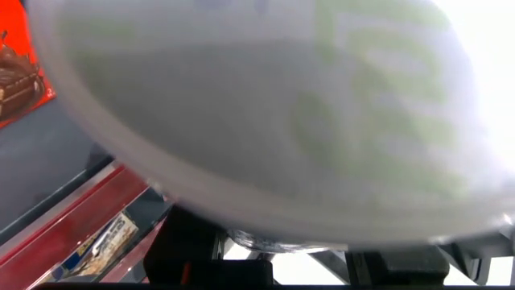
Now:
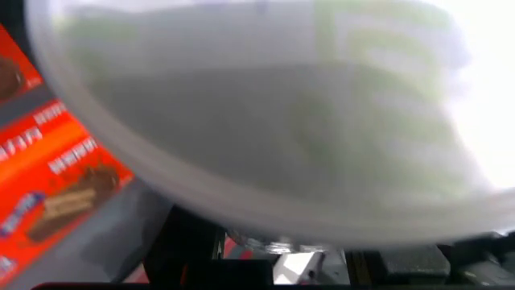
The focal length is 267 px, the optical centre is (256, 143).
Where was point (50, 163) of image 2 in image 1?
out of view
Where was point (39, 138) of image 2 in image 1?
out of view
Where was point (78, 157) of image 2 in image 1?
out of view
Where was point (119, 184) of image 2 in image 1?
[47, 90]
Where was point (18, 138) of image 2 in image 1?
out of view
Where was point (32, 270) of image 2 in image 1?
out of view
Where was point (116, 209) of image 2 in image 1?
[42, 122]
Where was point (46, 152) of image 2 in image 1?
out of view
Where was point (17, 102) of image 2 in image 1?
out of view
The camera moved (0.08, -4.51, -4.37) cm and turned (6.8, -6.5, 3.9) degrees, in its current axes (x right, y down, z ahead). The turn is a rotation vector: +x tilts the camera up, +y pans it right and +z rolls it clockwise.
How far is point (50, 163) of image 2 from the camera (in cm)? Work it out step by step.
In image 1: out of view, so can't triangulate
Depth by eye ≈ 18.2 cm
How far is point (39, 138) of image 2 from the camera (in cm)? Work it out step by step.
In image 1: out of view, so can't triangulate
Depth by eye ≈ 17.8 cm
